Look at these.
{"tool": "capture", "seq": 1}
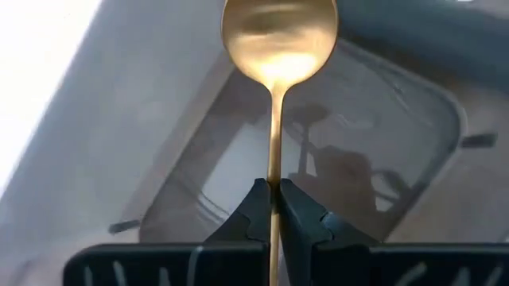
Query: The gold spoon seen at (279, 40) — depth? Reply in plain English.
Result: Roughly 10.3 cm.
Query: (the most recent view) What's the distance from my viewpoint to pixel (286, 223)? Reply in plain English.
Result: 8.5 cm or so.
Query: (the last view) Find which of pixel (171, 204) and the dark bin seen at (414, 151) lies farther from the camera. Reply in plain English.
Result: Pixel (171, 204).
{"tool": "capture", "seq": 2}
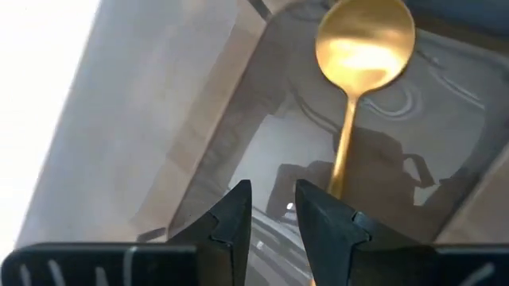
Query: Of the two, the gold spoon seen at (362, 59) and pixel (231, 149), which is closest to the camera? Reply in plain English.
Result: It looks like the gold spoon seen at (362, 59) is nearer.
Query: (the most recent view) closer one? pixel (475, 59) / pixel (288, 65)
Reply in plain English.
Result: Pixel (475, 59) sits closer.
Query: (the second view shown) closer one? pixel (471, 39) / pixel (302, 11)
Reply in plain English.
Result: Pixel (471, 39) is nearer the lens.
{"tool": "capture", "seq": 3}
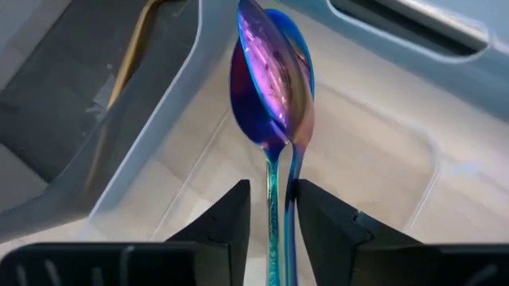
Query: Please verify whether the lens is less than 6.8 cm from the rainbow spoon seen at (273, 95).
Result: No
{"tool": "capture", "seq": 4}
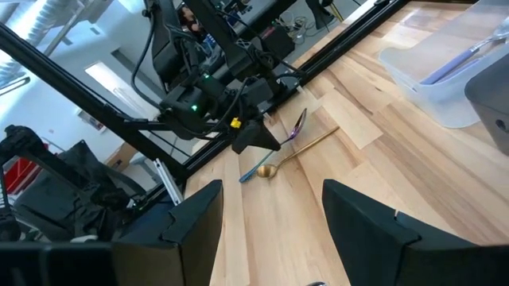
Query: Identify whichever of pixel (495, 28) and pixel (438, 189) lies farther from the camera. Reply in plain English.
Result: The more distant is pixel (495, 28).
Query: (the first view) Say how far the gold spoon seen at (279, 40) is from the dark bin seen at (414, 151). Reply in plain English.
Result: ~8.7 cm
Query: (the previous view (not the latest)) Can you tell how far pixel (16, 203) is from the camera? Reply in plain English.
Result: Looks like 17.3 cm.
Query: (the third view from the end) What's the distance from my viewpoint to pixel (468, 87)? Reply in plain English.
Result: Depth: 10.5 cm.
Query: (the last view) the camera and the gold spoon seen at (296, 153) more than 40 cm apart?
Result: Yes
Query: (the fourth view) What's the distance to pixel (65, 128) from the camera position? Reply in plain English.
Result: Close to 413.4 cm.
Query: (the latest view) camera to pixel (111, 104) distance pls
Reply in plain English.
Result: Pixel (111, 104) sits about 66.1 cm away.
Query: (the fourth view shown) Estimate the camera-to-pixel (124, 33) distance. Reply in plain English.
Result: 480.1 cm from the camera.
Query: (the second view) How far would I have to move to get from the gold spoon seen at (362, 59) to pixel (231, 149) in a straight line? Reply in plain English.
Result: The distance is about 8.4 cm.
